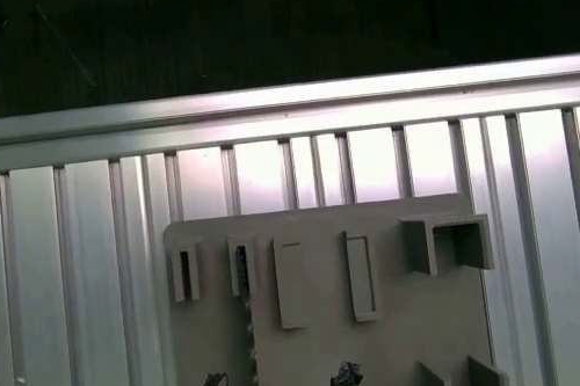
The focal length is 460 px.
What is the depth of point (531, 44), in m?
1.12
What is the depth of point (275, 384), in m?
0.30
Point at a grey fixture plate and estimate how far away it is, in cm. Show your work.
Pixel: (374, 285)
Edges: (175, 351), (485, 317)
Apparent span = √((485 − 175)² + (351 − 317)²) = 312 px
Actual span ≈ 20.8 cm
Depth = focal length × actual span ÷ apparent span = 460 × 20.8 ÷ 312 = 30.7 cm
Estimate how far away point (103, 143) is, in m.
0.32
